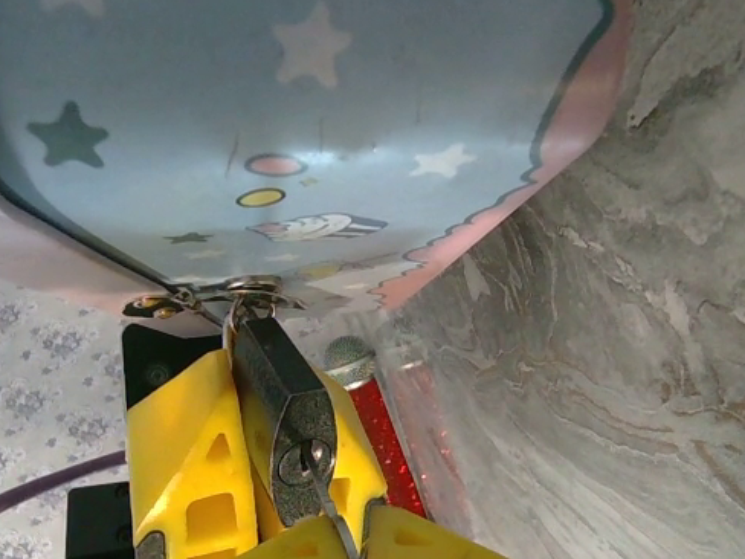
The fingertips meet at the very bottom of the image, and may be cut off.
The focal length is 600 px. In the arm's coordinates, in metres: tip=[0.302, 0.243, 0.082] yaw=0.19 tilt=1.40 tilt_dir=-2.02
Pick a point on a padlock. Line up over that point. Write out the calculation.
Padlock: at (290, 402)
Where the gripper would land: (739, 418)
Error right in the image: about -0.025 m
Error up in the image: about -0.009 m, ignoring height (the point only appears above the landing spot because of the viewpoint)
Image right, in the arm's axes = (cos(yaw), sin(yaw)) = (cos(0.19), sin(0.19)) = (0.982, 0.189)
Image up, in the arm's axes = (-sin(yaw), cos(yaw)) = (-0.189, 0.982)
Move = error right * image right + error up * image up = -0.025 * (0.982, 0.189) + (-0.009) * (-0.189, 0.982) = (-0.023, -0.014) m
Goal = tip + move = (0.302, 0.243) + (-0.023, -0.014) = (0.279, 0.229) m
Length of the move = sqrt((-0.023)^2 + (-0.014)^2) = 0.027 m
Lined up already (within 0.02 m)? 0.027 >= 0.02, so no
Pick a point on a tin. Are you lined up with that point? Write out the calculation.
Tin: at (316, 89)
Where the gripper would land: (739, 418)
Error right in the image: about -0.048 m
Error up in the image: about 0.047 m
Image right, in the arm's axes = (cos(yaw), sin(yaw)) = (cos(0.19), sin(0.19)) = (0.982, 0.189)
Image up, in the arm's axes = (-sin(yaw), cos(yaw)) = (-0.189, 0.982)
Move = error right * image right + error up * image up = -0.048 * (0.982, 0.189) + 0.047 * (-0.189, 0.982) = (-0.056, 0.037) m
Goal = tip + move = (0.302, 0.243) + (-0.056, 0.037) = (0.246, 0.280) m
Length of the move = sqrt((-0.056)^2 + 0.037^2) = 0.067 m
Lined up (within 0.02 m)? 0.067 >= 0.02, so no
